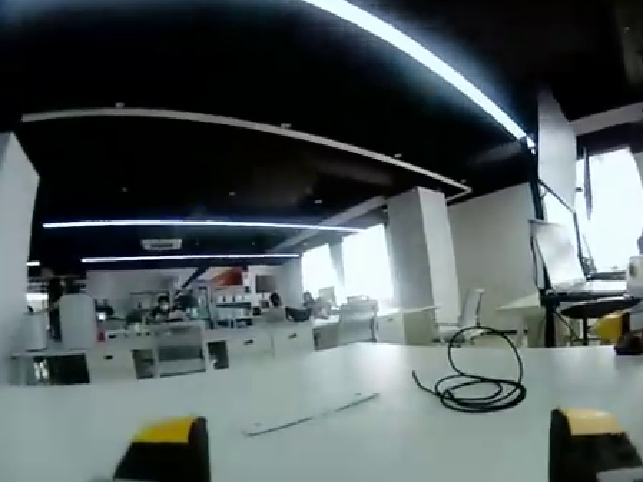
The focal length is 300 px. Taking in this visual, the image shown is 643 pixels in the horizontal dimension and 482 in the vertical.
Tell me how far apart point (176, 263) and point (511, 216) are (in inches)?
278.48

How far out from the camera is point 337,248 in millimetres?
6773

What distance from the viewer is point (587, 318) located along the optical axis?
0.322 metres

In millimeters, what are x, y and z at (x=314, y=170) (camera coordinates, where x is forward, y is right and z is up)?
(4228, -120, 997)

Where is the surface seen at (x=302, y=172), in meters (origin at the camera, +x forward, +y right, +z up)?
(4.234, -0.281, 0.978)

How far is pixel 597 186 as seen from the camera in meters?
3.103

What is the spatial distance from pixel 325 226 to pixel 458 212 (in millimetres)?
2734

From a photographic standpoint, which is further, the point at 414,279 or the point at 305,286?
the point at 305,286

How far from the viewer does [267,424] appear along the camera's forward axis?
0.453m

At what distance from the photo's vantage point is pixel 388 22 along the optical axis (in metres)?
1.522

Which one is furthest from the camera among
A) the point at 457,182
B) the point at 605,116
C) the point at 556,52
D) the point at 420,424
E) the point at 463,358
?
the point at 457,182

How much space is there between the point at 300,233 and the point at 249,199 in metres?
2.053

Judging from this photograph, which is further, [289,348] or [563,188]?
[289,348]

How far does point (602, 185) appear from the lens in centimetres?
304.1

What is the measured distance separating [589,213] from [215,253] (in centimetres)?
652.8

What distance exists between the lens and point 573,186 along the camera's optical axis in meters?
0.909

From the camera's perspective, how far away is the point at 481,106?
2.295m

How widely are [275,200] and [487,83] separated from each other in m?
3.674

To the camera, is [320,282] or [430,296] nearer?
[430,296]

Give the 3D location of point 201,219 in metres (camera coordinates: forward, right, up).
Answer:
(5.040, -2.134, 0.417)

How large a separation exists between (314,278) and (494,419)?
6.501 m

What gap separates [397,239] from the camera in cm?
491.9

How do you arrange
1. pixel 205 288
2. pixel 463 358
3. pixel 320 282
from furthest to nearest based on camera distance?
1. pixel 320 282
2. pixel 205 288
3. pixel 463 358
